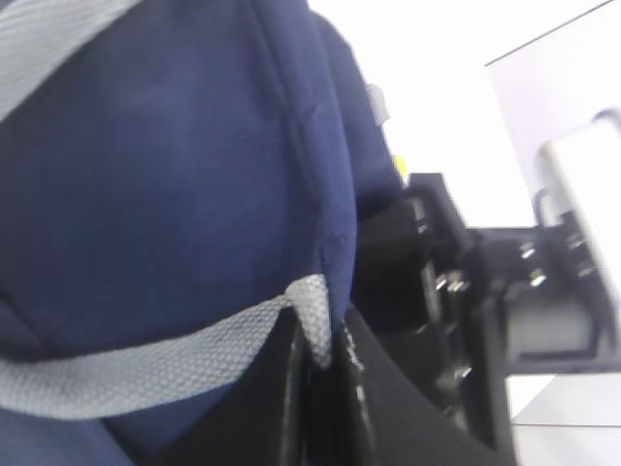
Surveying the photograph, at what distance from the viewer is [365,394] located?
0.258 ft

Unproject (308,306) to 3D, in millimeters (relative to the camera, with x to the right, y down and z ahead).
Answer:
(-1, 19, 104)

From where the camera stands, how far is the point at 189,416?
122mm

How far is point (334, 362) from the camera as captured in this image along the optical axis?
3.87 inches

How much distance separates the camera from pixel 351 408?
76 millimetres

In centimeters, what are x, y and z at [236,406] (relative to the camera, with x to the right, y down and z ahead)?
(-1.2, 3.0, 7.6)

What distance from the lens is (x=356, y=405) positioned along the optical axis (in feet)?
0.250

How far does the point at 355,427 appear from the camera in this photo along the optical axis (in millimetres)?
70

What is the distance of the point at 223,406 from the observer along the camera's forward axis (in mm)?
76

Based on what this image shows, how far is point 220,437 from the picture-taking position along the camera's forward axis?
0.221 feet

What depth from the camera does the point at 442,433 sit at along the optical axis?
0.068 metres

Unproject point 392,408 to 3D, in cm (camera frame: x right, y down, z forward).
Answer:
(1.2, 2.9, 7.5)
